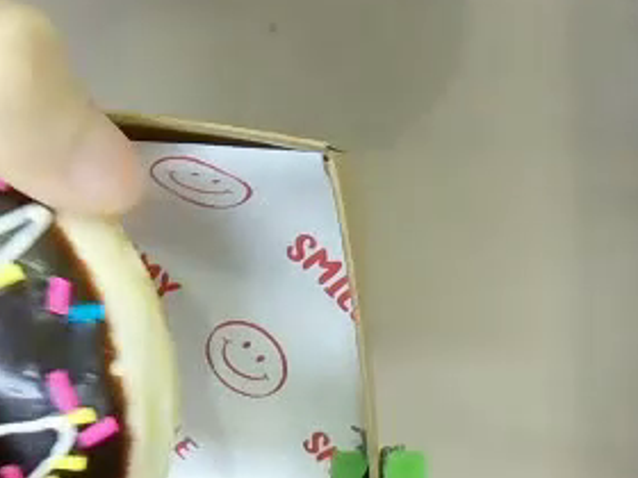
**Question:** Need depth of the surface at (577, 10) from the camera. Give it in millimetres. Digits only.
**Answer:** 277

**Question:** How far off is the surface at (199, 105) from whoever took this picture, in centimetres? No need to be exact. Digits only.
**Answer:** 32

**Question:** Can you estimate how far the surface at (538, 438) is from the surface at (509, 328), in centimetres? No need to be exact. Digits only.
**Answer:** 5

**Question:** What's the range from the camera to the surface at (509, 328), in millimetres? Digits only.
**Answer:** 321

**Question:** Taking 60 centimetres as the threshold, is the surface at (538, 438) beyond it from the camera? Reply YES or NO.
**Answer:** NO

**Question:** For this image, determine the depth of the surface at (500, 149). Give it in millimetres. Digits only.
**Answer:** 299

